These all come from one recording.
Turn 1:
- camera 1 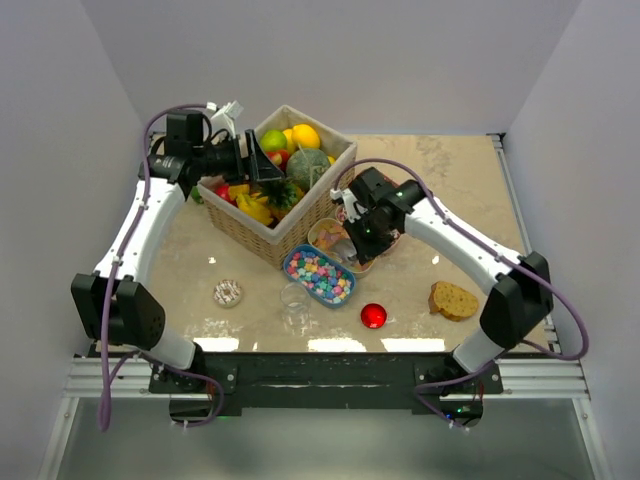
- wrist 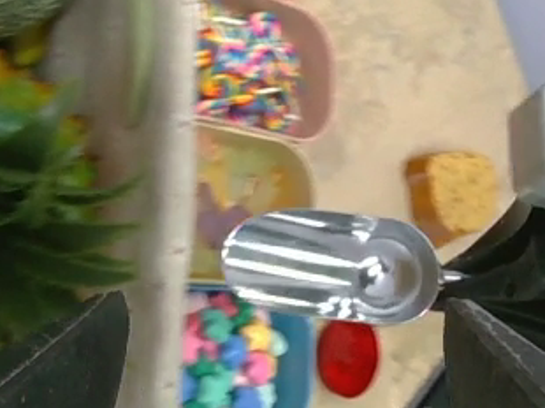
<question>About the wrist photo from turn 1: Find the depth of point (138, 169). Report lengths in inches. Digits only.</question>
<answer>10.6</answer>
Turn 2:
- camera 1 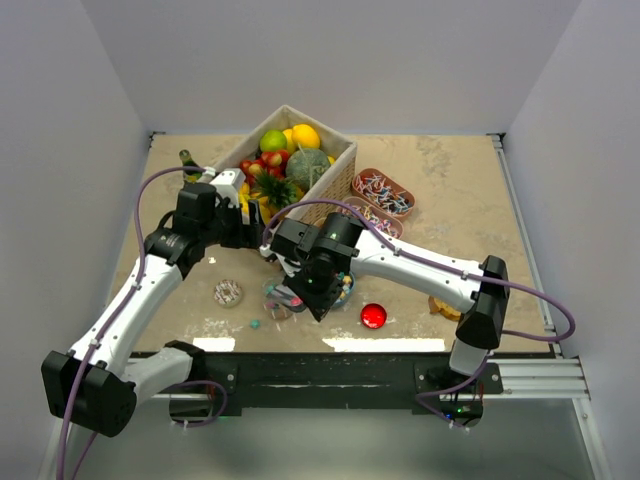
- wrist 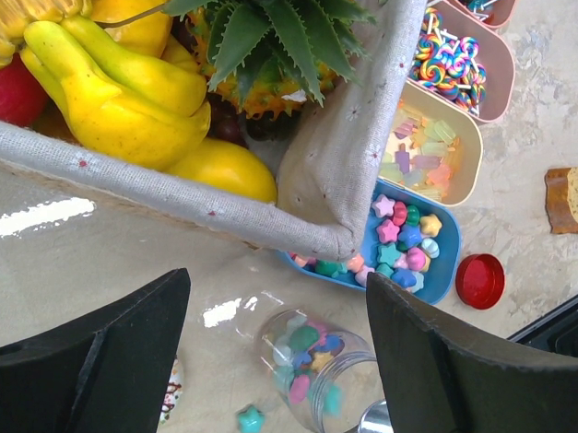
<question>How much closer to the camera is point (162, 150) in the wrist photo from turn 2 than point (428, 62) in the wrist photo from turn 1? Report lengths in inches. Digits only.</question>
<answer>19.2</answer>
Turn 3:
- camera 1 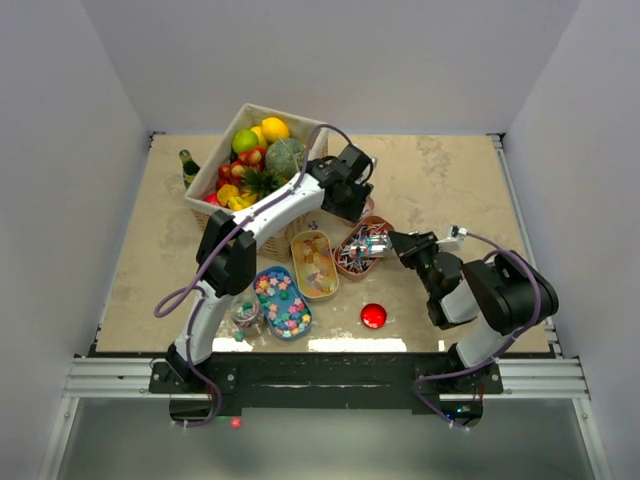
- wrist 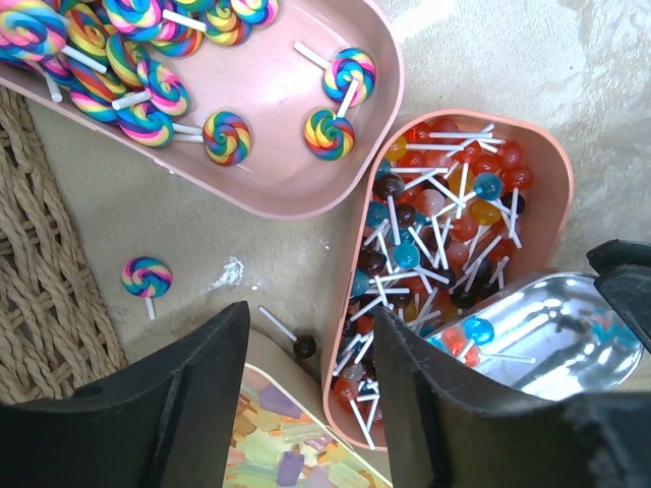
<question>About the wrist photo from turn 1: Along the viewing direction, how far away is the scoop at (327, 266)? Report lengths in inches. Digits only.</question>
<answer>14.0</answer>
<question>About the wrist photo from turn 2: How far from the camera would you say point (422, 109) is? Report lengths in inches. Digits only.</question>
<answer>14.6</answer>
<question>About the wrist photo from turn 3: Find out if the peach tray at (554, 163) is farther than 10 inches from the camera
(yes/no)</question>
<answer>No</answer>
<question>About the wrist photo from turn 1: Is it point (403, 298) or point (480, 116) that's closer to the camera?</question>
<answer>point (403, 298)</answer>
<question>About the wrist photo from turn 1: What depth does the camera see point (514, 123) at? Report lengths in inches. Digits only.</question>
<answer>10.4</answer>
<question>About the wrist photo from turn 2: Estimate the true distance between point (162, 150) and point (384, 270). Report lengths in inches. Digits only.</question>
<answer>9.9</answer>
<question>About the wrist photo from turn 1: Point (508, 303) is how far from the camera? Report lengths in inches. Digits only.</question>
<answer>13.4</answer>
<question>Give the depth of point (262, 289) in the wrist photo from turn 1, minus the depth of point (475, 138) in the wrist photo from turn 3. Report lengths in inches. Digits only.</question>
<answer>6.4</answer>
